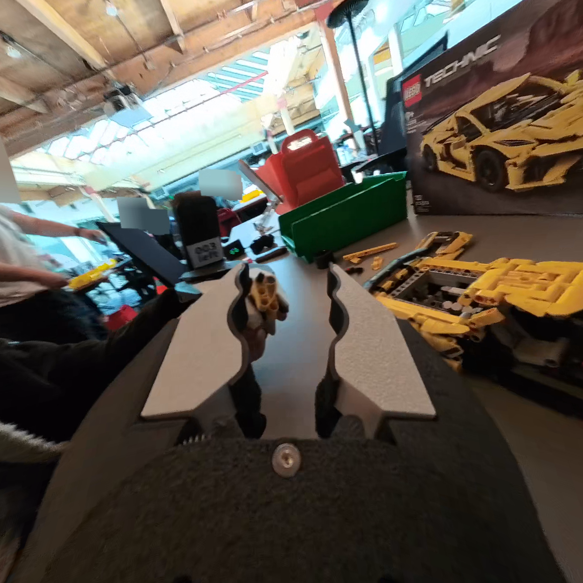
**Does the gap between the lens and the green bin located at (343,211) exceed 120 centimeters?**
no

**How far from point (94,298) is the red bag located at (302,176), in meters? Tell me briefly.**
The estimated distance from point (94,298) to the red bag located at (302,176) is 3.836 meters.

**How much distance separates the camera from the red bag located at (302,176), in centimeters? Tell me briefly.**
The depth of the red bag located at (302,176) is 104.6 centimeters.

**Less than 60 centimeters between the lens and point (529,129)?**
yes

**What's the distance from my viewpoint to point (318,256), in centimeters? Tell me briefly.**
Seen from the camera, point (318,256) lies at a depth of 50.7 centimeters.

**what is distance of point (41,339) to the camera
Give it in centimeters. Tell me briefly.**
The estimated depth of point (41,339) from the camera is 93.6 centimeters.

